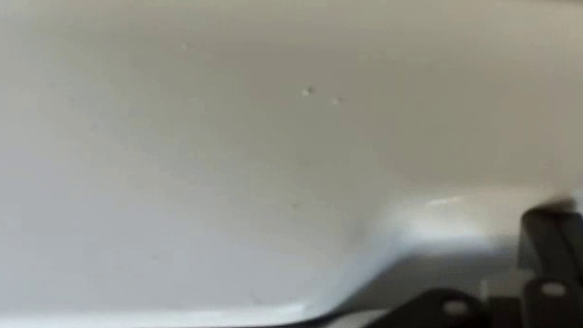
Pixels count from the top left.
So how far away from us is the spot at pixel [292, 196] in this picture, in mm?
~150 mm

Along the viewing direction, how far away is the spot at pixel [412, 87], in mm?
~148 mm

Distance of the spot at pixel [407, 37] from the lens, in mm?
~147 mm

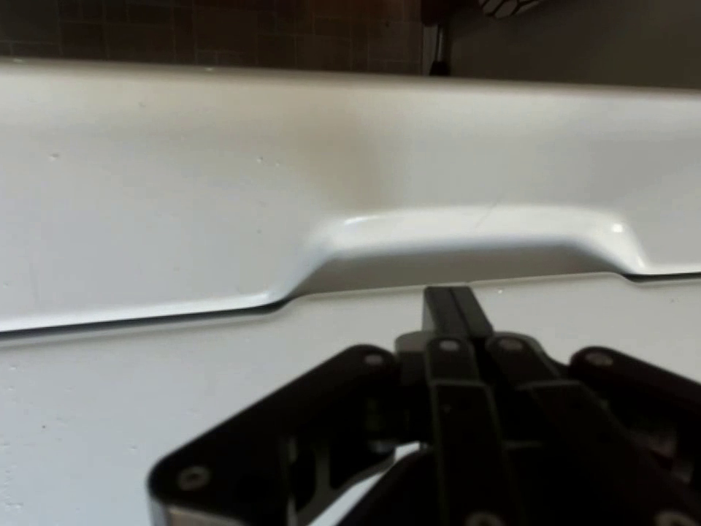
So how far away from us is the spot at pixel [158, 41] in this picture, in mm?
~978 mm

Along the viewing direction, how far away is the spot at pixel [44, 429], in mm?
~171 mm

Distance of the spot at pixel [407, 165] from the lens, in mm?
~195 mm

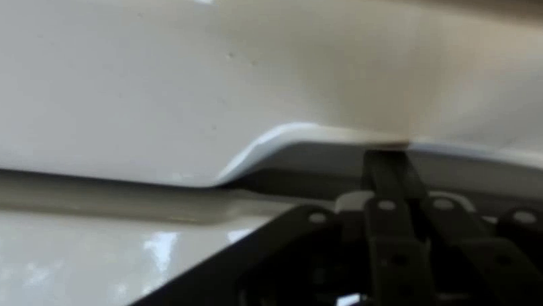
So how far away from us is the spot at pixel [496, 68] in this picture, in mm?
~136 mm

Along the viewing direction, how far away is the spot at pixel [80, 208], in mm?
~160 mm

Distance of the spot at pixel [493, 185] from the lens, in mm?
~177 mm

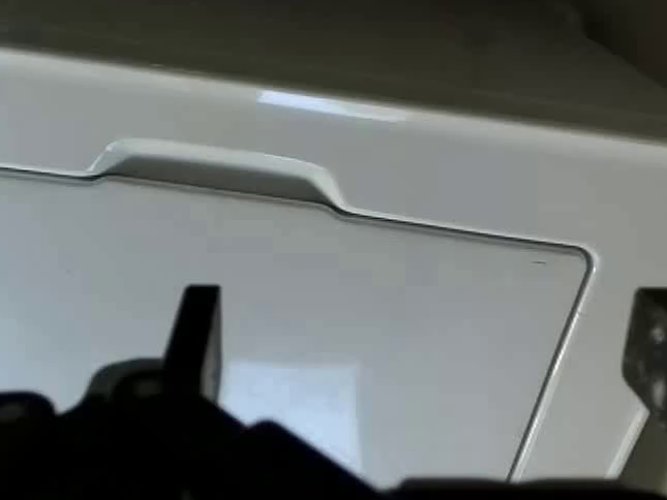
So how far away from us is the spot at pixel [392, 345] in this picture, in mm?
~540 mm

Along the viewing direction, how far away is the spot at pixel [641, 143], in mm?
~475 mm

Distance of the spot at pixel [281, 248] from the lens, in mm?
~497 mm

